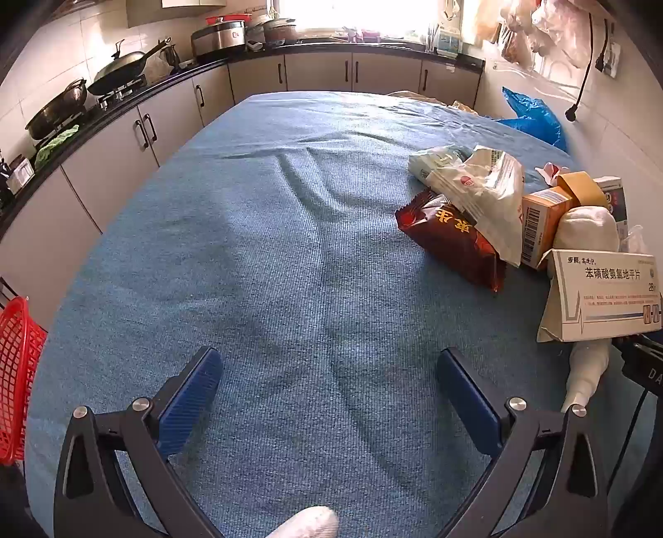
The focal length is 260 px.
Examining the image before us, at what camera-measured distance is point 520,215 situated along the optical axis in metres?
0.111

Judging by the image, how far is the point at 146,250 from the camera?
0.150m

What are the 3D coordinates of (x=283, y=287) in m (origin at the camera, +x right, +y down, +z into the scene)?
(-0.024, 0.007, 0.133)

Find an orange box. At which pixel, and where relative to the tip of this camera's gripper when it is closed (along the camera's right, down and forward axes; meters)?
[543,219], offset (0.135, -0.070, -0.015)

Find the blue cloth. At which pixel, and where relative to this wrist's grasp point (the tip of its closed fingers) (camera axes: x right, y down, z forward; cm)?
(269, 248), offset (-3.5, -5.1, 1.9)

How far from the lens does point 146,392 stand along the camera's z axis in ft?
0.308

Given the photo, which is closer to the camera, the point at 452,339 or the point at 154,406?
the point at 154,406

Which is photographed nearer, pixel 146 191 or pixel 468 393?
pixel 468 393

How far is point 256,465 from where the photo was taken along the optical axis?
0.264 ft

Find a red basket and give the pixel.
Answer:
(17, 373)

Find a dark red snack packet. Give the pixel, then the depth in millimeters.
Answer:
(452, 243), 121 millimeters

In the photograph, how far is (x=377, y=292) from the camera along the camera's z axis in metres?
0.131

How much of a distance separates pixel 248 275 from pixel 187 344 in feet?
0.168

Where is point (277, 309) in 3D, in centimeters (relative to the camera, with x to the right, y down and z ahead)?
(-2.6, 1.7, 12.5)

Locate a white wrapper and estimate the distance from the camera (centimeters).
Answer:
[485,186], 11.8 centimeters

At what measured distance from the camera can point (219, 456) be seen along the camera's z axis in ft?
0.266

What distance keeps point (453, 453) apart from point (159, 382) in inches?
5.60

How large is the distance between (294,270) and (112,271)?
142mm

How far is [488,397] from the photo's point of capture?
0.066 metres

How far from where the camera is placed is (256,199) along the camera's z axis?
178 mm

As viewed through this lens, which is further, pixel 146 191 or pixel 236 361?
pixel 146 191

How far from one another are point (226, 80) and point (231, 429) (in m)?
1.638
